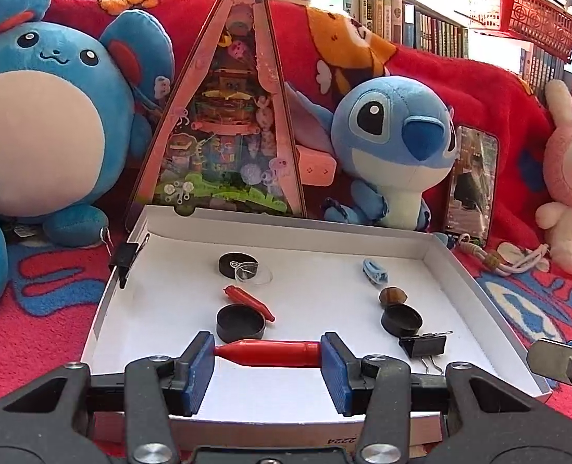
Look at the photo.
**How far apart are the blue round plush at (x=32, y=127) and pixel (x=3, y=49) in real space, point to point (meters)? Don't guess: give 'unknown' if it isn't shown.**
around 0.079 metres

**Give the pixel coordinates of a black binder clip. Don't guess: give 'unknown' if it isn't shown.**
(x=424, y=347)

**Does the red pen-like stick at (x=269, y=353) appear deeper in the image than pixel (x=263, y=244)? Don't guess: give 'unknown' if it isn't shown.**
no

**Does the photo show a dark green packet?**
no

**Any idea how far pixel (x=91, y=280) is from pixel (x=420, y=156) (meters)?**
around 0.316 metres

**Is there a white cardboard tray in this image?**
yes

